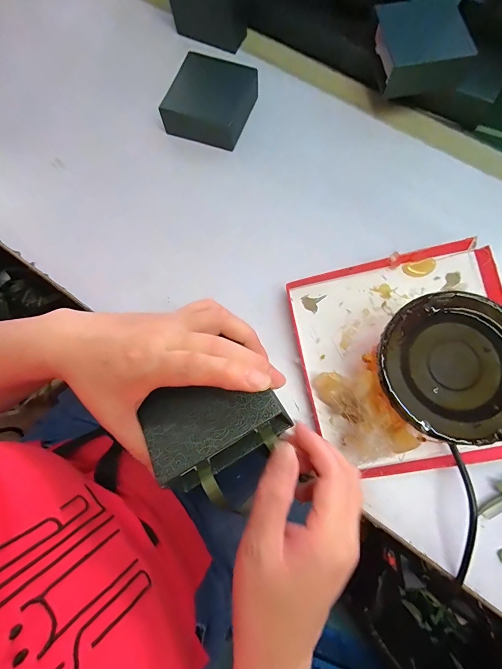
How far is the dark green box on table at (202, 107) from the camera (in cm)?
40.0
